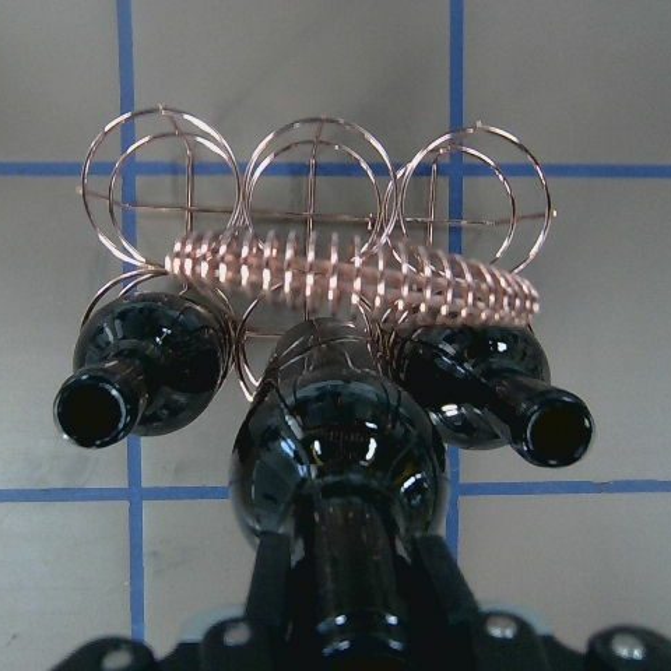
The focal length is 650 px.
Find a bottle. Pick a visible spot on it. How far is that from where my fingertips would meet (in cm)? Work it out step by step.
Where the fingertips would meet: at (351, 574), depth ≈ 16.0 cm
Bottle: at (167, 332), depth ≈ 30.0 cm
Ahead = object depth - fingertip depth = 30.0 - 16.0 = 14.0 cm
Right of the fingertips ≈ -7.6 cm
Down from the fingertips ≈ -6.0 cm
Straight-line distance = sqrt(ahead^2 + right^2 + down^2) = sqrt(14.0^2 + (-7.6)^2 + (-6.0)^2) = 17.0 cm
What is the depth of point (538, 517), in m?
0.498
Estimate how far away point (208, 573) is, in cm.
49.2
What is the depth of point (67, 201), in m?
0.467
